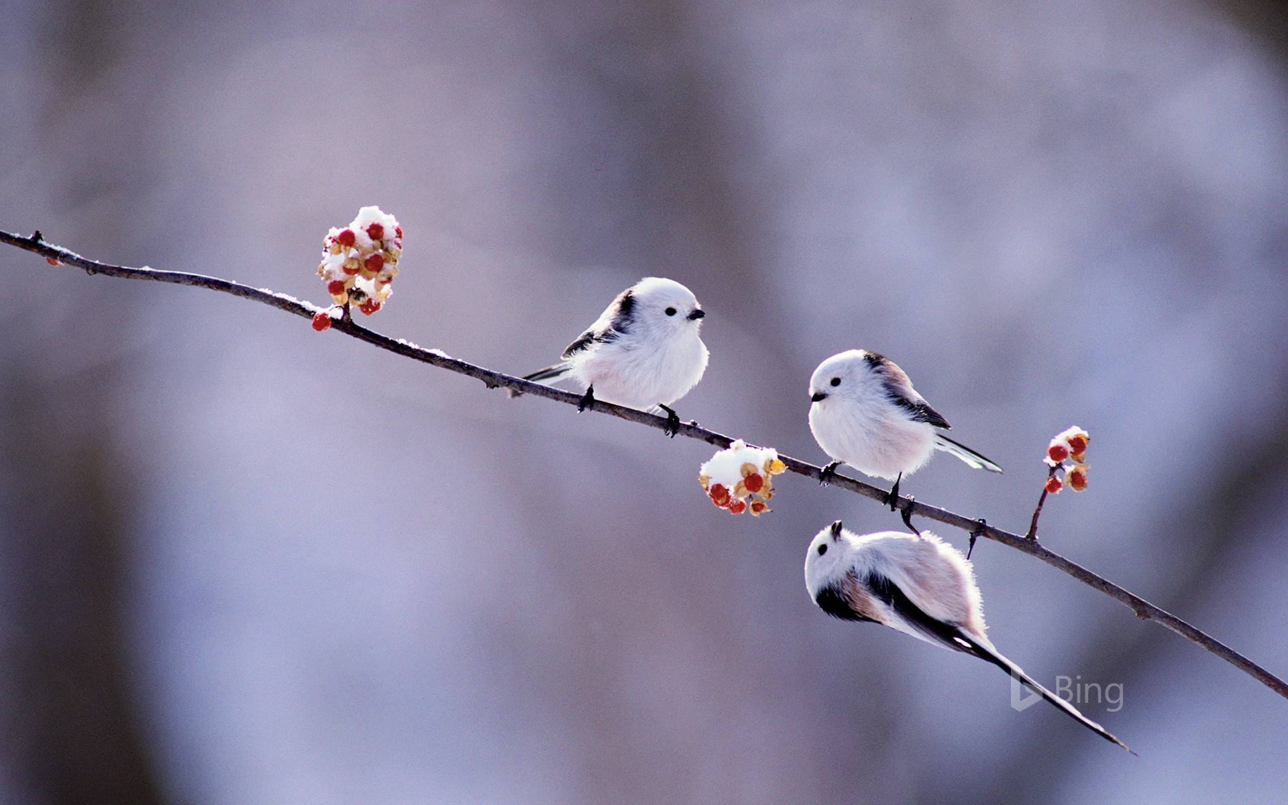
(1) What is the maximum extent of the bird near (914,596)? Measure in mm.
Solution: 152 mm
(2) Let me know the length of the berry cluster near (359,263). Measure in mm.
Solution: 40 mm
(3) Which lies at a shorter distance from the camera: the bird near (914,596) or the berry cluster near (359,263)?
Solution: the berry cluster
